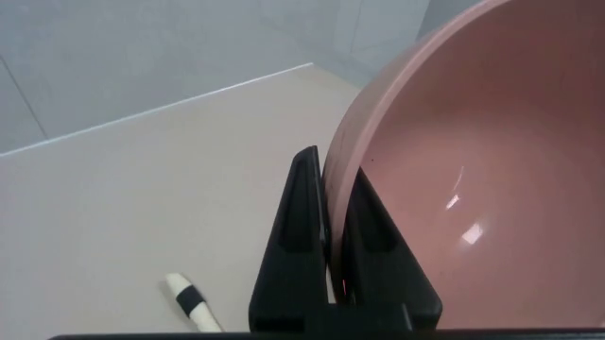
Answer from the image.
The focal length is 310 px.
> In terms of depth, which comes first from the camera: pixel (x=568, y=172) or pixel (x=88, y=218)?
Pixel (x=568, y=172)
> 100 centimetres — is pixel (x=249, y=187) closer than that to the camera?
Yep
> How far is it from pixel (x=88, y=218) over to pixel (x=458, y=146) in cm?
About 46.6 centimetres
> Distance, pixel (x=440, y=148) to pixel (x=375, y=245) in cm?
About 9.1 centimetres
> What depth does the camera see pixel (x=440, y=148) at in cm?
About 14.6 centimetres
> From the camera, how far is pixel (x=447, y=168) in cm?
About 15.0 centimetres
> dist pixel (x=447, y=168) to pixel (x=568, y=172) in cm?
About 5.6 centimetres
> In this picture, how far from the camera is pixel (x=458, y=146) in cm?
About 14.8 centimetres
